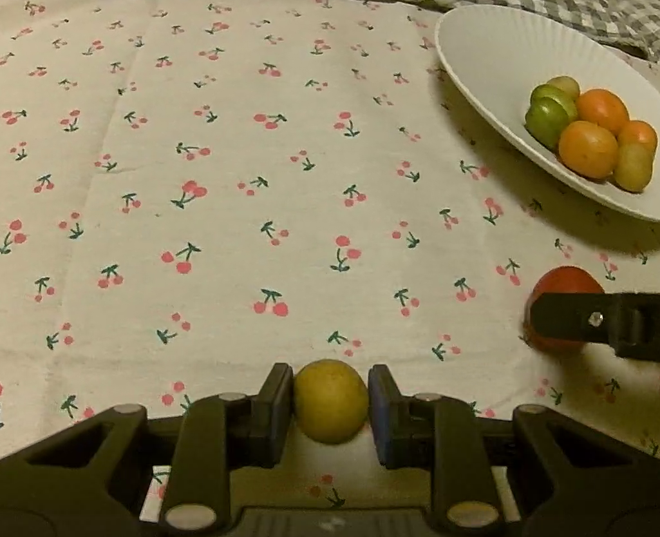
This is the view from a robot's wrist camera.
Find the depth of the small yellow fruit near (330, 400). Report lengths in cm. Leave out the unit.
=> 14.3
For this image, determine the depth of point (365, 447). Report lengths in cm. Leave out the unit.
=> 16.5
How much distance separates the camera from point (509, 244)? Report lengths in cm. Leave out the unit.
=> 23.0
